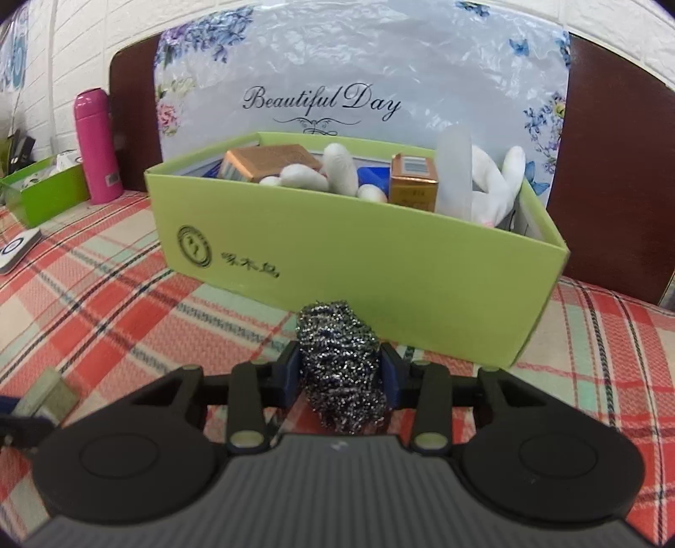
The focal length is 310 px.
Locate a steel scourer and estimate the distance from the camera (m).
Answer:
(339, 363), 0.120 m

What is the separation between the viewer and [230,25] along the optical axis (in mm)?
256

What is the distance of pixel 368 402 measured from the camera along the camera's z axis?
4.54 inches

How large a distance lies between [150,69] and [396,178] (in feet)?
1.381

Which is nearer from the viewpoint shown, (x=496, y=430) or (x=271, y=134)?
(x=496, y=430)

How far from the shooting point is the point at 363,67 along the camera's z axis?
24.7 cm

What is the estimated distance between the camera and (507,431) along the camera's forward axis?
0.054 m

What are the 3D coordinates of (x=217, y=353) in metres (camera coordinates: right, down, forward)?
(-0.073, 0.049, 0.177)

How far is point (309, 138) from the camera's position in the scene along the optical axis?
30.0cm

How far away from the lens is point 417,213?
0.139 metres

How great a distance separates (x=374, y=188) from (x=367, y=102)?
0.150 m

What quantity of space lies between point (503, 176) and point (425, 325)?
153mm

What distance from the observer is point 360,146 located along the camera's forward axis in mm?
285

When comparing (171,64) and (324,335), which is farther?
(171,64)

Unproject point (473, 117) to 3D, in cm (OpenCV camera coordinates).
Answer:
(12.1, -13.8, 23.7)

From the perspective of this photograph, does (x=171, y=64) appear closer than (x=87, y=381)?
No

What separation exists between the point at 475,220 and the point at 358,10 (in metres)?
0.227

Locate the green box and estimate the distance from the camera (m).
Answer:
(379, 261), 0.160 m

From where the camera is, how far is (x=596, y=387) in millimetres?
150
